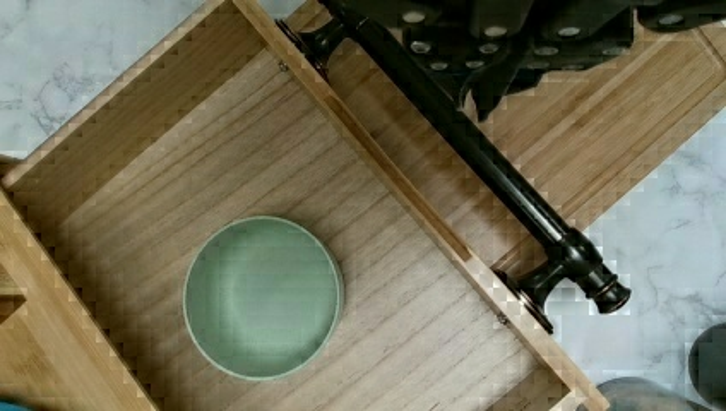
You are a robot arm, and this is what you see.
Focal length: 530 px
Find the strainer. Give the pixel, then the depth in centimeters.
Not in view.
Point to a handle, then give the depth in centimeters.
column 480, row 158, 36 centimetres
Find the bowl. Give the pixel, then the depth in centimeters.
column 262, row 297, 42 centimetres
